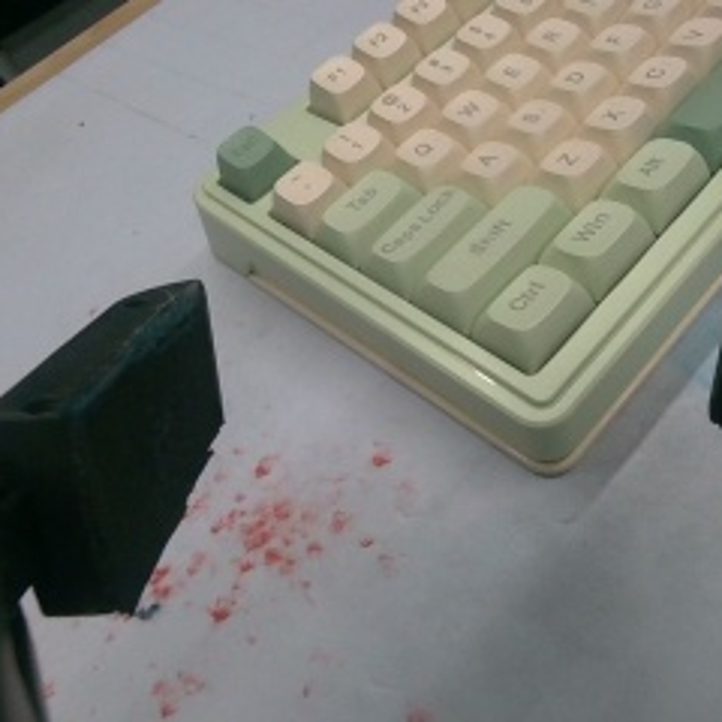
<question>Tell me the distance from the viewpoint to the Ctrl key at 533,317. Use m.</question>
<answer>About 0.137m.</answer>
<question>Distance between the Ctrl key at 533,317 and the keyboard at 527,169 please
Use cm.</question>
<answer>approx 5.1cm</answer>
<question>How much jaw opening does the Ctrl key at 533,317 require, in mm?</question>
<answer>The Ctrl key at 533,317: about 22mm.</answer>
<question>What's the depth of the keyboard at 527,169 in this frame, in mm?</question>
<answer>Roughly 168mm from the viewpoint.</answer>
